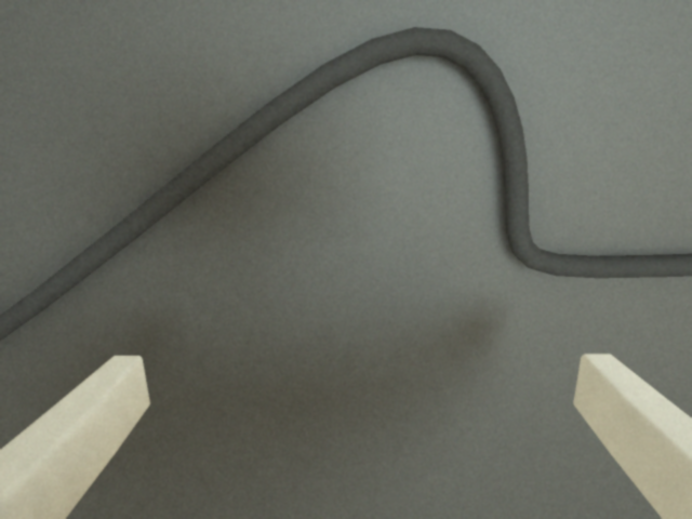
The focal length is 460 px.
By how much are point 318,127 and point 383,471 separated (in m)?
0.129

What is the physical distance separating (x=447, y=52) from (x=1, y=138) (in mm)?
133

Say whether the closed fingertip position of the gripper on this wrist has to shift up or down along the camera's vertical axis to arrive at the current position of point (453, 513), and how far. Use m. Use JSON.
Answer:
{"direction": "down", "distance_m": 0.072}

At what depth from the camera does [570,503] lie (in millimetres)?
176

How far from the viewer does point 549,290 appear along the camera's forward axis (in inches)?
5.82

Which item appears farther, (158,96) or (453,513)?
(453,513)

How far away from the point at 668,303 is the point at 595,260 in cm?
3.4

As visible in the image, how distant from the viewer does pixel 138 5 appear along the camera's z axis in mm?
125

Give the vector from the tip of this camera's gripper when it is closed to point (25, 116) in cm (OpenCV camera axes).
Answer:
(-9.8, -7.1, 2.9)

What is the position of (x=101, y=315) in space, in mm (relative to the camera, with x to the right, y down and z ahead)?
(-84, 19, 156)

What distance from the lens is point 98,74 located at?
13.1cm

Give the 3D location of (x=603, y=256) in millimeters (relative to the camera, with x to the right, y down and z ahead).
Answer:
(79, -1, 140)

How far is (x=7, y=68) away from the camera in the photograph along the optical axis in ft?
0.431

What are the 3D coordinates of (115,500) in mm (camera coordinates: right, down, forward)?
(-93, 97, 183)

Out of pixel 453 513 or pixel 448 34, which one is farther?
pixel 453 513

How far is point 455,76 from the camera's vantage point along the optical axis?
0.420 feet

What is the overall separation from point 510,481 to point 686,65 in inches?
5.88

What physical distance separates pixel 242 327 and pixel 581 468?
0.136 metres

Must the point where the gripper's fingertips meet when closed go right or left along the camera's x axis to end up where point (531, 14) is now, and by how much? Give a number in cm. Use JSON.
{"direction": "right", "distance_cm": 4.7}

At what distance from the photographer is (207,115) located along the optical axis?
134mm

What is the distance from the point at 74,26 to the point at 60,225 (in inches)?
2.34

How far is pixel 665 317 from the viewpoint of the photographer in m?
0.150

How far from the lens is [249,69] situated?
5.09 inches

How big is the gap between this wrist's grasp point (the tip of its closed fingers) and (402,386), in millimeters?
60
